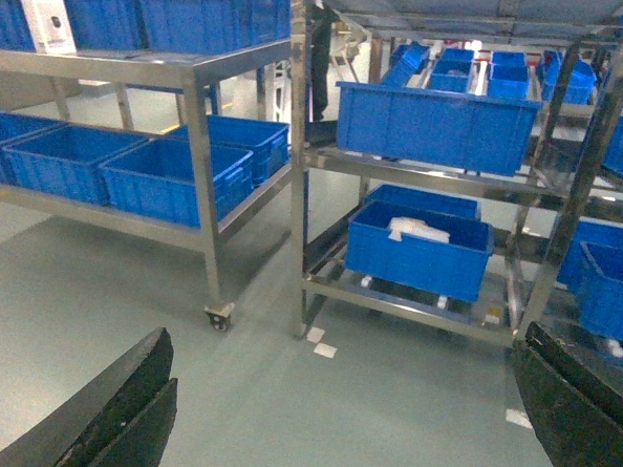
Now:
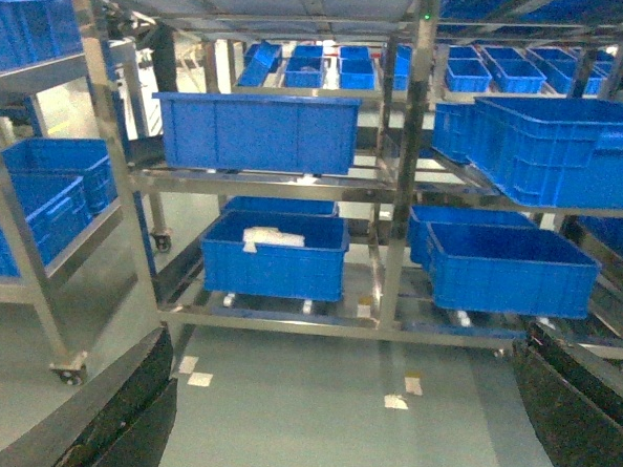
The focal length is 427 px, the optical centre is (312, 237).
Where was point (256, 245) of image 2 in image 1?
[402, 234]
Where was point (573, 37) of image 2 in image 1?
out of view
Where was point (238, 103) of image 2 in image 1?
[415, 96]
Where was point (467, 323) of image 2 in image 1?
[619, 354]
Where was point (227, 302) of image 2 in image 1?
[364, 283]
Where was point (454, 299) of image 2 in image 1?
[606, 326]
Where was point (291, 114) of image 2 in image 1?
[466, 112]
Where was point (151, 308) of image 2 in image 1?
[295, 275]
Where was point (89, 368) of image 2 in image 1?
[233, 319]
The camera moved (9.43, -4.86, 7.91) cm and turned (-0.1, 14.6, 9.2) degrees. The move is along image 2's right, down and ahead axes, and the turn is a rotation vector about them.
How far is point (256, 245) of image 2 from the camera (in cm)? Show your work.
Match in image 1: (402, 234)
Lens distortion: small
With the camera's turn undone = (402, 234) rotated by (0.1, -14.6, -9.2) degrees = (291, 228)
Parallax in x = 291 − 256 = 35 px
Pixels from centre = 291 − 312 = -21 px
Depth = (focal length × move right − pixels from centre × move ahead) ÷ parallax = (427 × 9.43 − (-21) × 7.91) ÷ 35 = (4026.61 − (-166.11)) ÷ 35 = 4192.72 ÷ 35 = 119.8 cm
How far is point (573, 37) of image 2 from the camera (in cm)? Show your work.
Match in image 1: out of view, so can't triangulate
Depth by eye ≈ 120.7 cm
